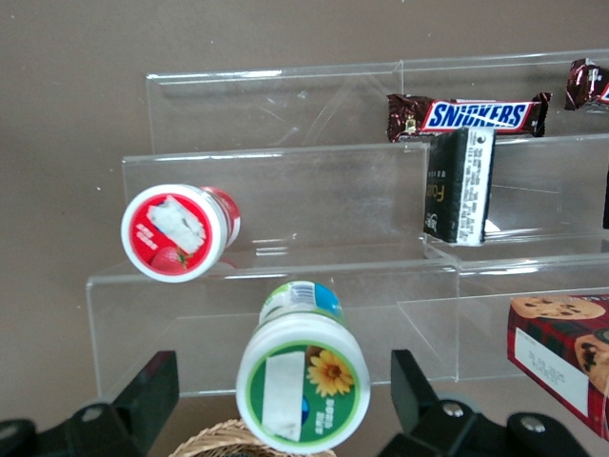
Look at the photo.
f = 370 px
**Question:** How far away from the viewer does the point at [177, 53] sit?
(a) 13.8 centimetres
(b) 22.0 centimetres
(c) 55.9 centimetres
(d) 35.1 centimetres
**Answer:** (d) 35.1 centimetres

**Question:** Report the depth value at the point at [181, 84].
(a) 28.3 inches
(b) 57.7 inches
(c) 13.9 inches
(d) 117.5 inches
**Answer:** (c) 13.9 inches

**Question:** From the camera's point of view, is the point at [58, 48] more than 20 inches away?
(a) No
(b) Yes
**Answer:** (a) No

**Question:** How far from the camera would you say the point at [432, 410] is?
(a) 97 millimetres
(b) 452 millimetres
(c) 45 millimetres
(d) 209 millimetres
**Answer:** (a) 97 millimetres

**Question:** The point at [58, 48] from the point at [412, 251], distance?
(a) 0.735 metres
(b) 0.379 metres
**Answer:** (b) 0.379 metres

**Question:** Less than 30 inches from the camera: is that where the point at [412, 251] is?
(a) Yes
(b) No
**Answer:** (a) Yes

